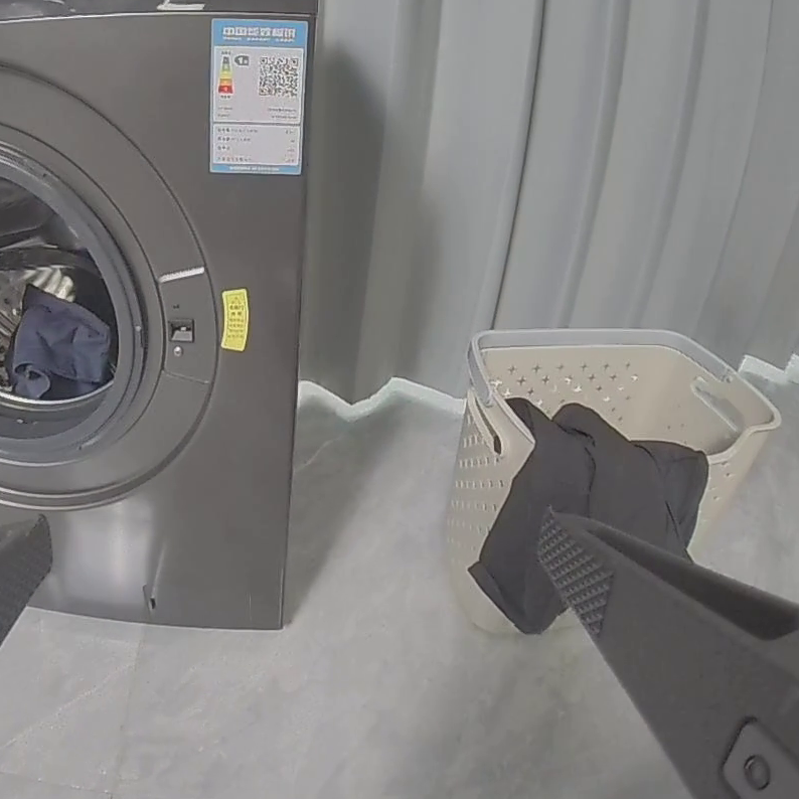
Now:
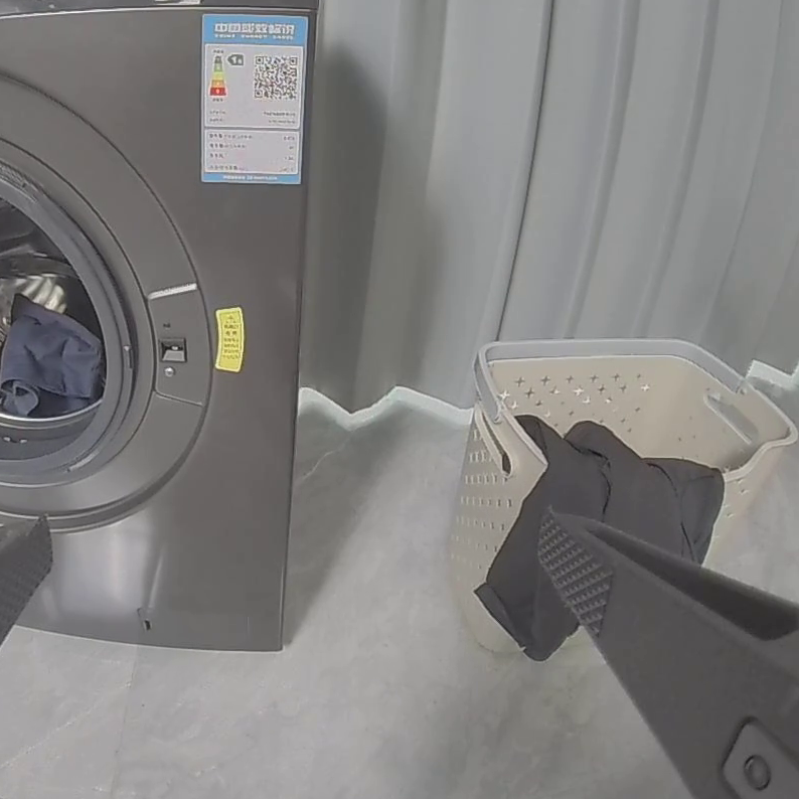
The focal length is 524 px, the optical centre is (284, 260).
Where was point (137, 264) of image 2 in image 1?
[149, 248]
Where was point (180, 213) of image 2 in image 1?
[189, 201]
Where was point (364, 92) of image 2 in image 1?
[363, 89]
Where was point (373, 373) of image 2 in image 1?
[372, 360]
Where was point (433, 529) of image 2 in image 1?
[429, 515]
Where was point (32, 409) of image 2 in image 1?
[44, 392]
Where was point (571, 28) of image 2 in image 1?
[563, 29]
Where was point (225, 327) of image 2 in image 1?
[231, 308]
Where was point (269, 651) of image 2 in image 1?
[270, 630]
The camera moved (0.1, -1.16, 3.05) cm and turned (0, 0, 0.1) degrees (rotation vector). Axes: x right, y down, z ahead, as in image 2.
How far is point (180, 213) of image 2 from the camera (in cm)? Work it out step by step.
Same point in image 1: (189, 201)
Lens distortion: small
Corrected for the turn = (189, 201) rotated by (0, 0, -0.1) degrees = (189, 201)
Parallax in y = 201 - 213 = -12 px
Pixels from centre = 201 - 260 = -59 px
Depth = (focal length * move down - pixels from centre * move ahead) / parallax = (524 * (-1.16) - (-59) * 3.05) / (-12) = (-607.84 - (-179.95)) / (-12) = -427.89 / (-12) = 35.7 cm
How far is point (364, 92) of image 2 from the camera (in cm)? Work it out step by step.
Same point in image 1: (363, 89)
Lens distortion: small
Corrected for the turn = (363, 89) rotated by (0, 0, -0.1) degrees = (363, 89)
Parallax in y = 89 - 92 = -3 px, too small to triangulate
Depth: about 85.2 cm
